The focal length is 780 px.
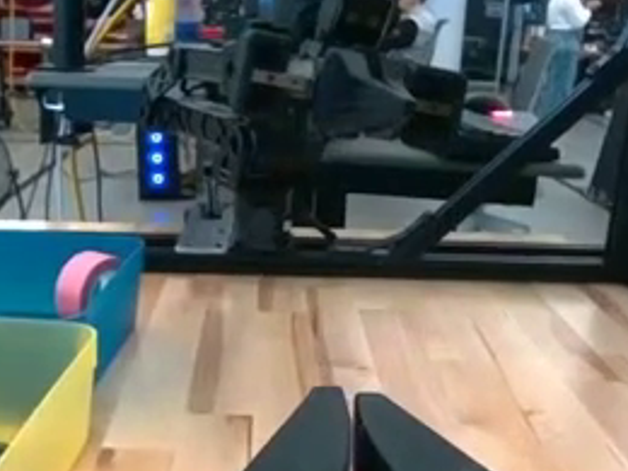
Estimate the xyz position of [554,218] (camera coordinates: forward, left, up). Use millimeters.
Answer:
(648, -194, 13)

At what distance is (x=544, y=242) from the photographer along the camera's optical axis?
0.59 meters

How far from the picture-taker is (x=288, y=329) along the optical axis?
46.3 centimetres

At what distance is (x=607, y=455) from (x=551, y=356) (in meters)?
0.09

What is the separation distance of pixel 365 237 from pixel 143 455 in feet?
0.95

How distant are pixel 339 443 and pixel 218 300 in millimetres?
412

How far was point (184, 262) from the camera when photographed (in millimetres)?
545

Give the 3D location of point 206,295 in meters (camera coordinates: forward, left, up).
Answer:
(0.498, 0.069, -0.039)

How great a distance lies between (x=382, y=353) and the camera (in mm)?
440

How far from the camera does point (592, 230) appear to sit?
2.063 feet

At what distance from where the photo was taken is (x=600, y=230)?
2.060ft

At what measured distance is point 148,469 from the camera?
1.121 feet

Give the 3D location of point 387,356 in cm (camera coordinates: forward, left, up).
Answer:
(43.7, -4.1, -6.8)

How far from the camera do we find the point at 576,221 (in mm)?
646

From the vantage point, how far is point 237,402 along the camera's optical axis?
39.2 centimetres

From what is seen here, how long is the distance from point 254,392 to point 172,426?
0.159ft
